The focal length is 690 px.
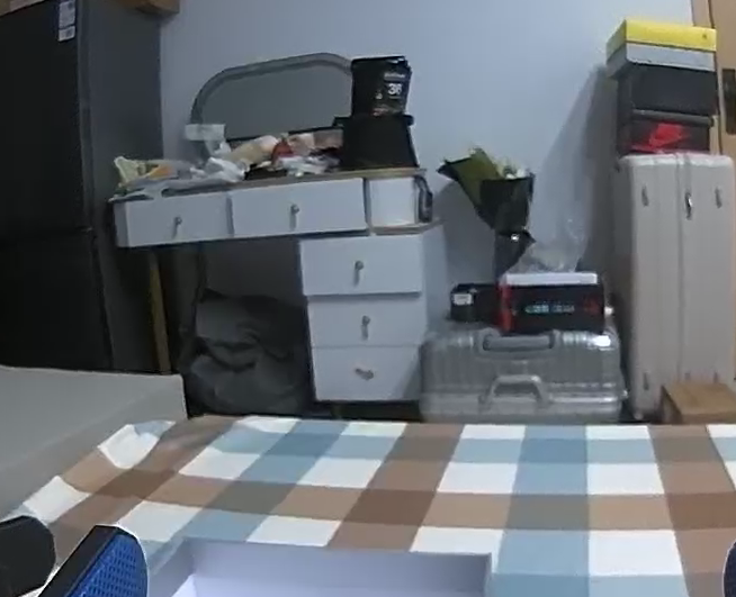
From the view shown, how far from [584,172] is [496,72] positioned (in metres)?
0.427

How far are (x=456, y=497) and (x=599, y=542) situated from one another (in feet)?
0.441

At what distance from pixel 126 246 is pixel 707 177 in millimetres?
1662

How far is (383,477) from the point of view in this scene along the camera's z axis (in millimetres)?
606

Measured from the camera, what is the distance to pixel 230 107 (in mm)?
2295

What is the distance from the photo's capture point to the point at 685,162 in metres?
1.551

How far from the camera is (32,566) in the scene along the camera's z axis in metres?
0.148

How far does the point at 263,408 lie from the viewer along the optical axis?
2061mm

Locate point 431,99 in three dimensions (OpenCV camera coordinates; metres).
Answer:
(0.198, -0.647, 2.184)

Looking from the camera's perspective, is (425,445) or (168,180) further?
(168,180)

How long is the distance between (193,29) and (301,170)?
87.8cm

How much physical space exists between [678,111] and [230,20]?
1548mm

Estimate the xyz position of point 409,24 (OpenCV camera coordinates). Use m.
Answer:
(0.120, -0.904, 2.160)

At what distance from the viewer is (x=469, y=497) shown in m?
0.550

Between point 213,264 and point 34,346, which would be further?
point 213,264

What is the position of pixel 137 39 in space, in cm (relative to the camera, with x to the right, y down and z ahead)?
(-82.6, -91.3, 224.6)

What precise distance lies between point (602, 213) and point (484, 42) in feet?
2.201

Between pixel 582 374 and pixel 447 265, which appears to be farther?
pixel 447 265

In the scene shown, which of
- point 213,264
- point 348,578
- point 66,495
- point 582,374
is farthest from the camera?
point 213,264

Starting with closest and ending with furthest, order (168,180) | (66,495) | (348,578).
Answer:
1. (348,578)
2. (66,495)
3. (168,180)

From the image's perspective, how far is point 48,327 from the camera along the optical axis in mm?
2161

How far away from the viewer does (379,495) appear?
572 mm

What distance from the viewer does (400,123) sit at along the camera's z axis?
1.868 metres
